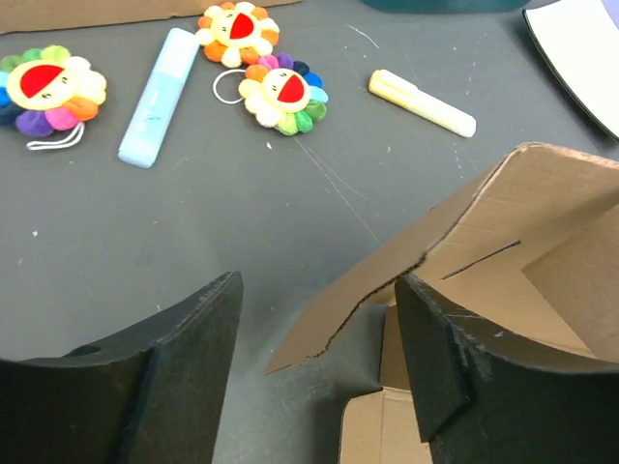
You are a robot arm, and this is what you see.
<question>relative to the yellow highlighter @ [388, 86], is the paper box @ [488, 248] down or up in the photo</question>
<answer>down</answer>
<question>Please identify whether the cardboard @ [40, 18] or the blue marker @ [145, 134] is farther from the gripper's fingertips.</question>
<answer>the cardboard</answer>
<question>Will moving the gripper forward by 23 in overshoot the yellow highlighter @ [388, 86] at the fingertips? Answer yes or no.</question>
<answer>yes</answer>
<question>which way does the yellow highlighter @ [388, 86] need to move to get to the cardboard @ [40, 18]? left or right?</question>
<answer>left</answer>
<question>right or left: where does the blue marker @ [145, 134] have to go to get to the paper box @ [488, 248]?</question>
<answer>right</answer>
<question>Relative to where the cardboard @ [40, 18] is, is the paper box @ [488, 248] farther from the lens or closer to it?</question>
<answer>closer</answer>
